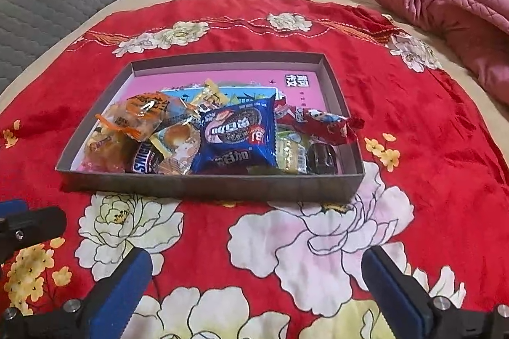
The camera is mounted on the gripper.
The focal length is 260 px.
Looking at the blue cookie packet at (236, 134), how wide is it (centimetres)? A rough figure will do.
6 centimetres
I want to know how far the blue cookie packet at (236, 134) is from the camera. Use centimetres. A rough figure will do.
21 centimetres
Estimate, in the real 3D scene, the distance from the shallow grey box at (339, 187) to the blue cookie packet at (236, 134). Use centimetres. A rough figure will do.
10 centimetres
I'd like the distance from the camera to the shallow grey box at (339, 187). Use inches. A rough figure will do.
8 inches
